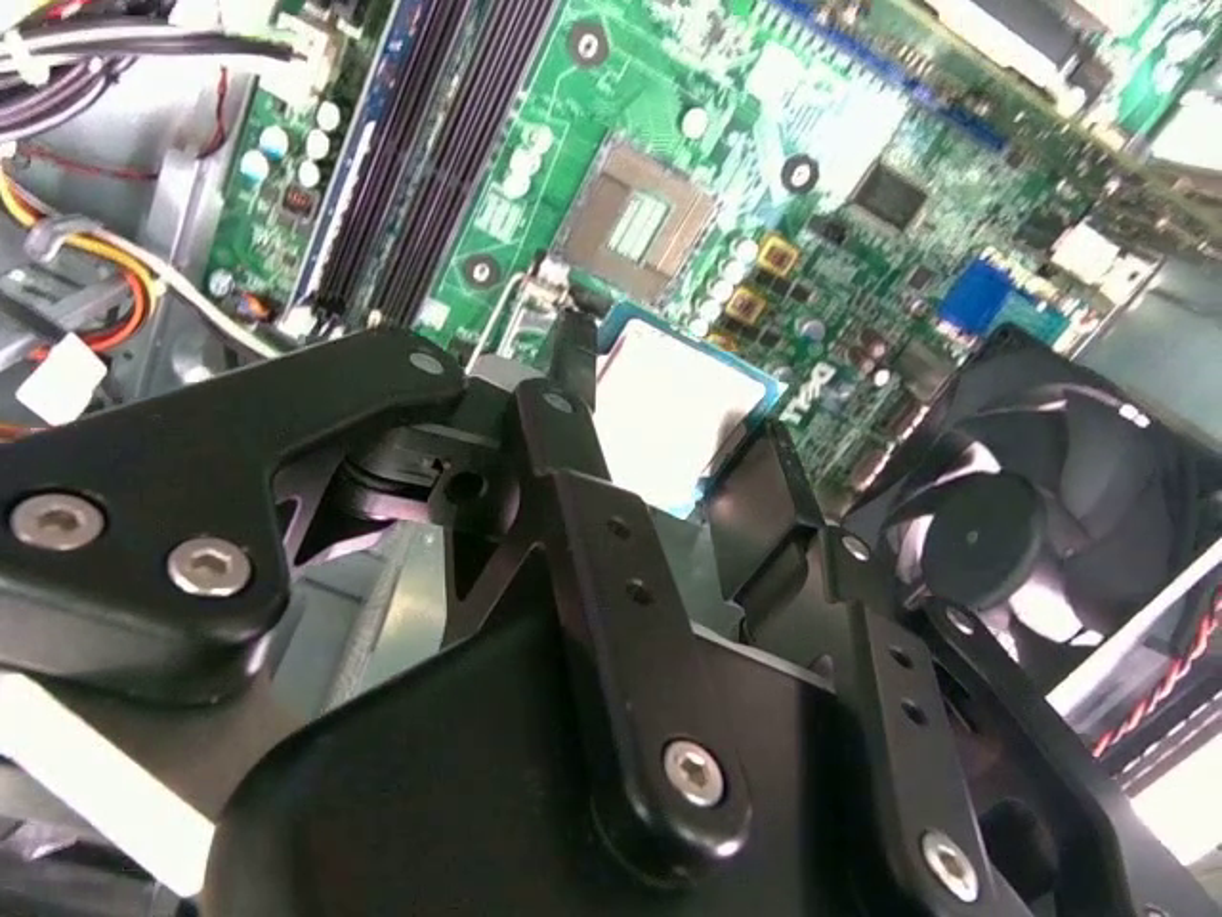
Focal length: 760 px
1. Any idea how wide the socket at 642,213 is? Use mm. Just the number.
38
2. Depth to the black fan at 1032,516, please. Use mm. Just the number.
174
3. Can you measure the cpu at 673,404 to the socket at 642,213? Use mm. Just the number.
111
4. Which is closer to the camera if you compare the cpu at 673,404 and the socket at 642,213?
cpu
